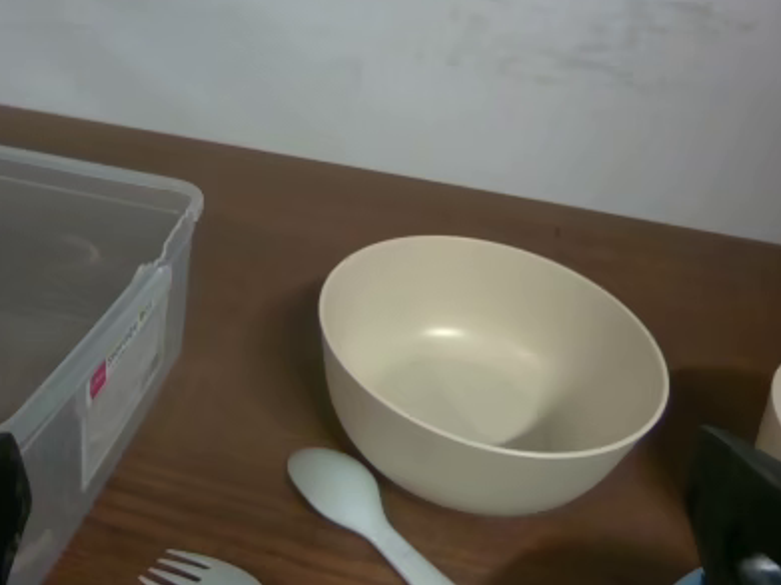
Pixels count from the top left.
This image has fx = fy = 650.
[request] Advance the TCP 10 centimetres along its approach direction: would it remain short of the cream bowl near (498, 380)?
[A] Yes
[B] No
[reply] A
[request] how far do the fingers have to go forward to get to the spoon
[A] 8.9 centimetres
[B] 14.7 centimetres
[reply] B
[request] In the end effector frame, what up/down move lines me up with the spoon?
[A] up 15.4 centimetres
[B] down 15.4 centimetres
[reply] B
[request] How far left or right of the fingertips is the spoon? I need it in centimeters.
[reply] left 0.3 centimetres
[request] Should you shift left or right to be lined up with the cream bowl near (498, 380)?
[A] right
[B] left
[reply] A
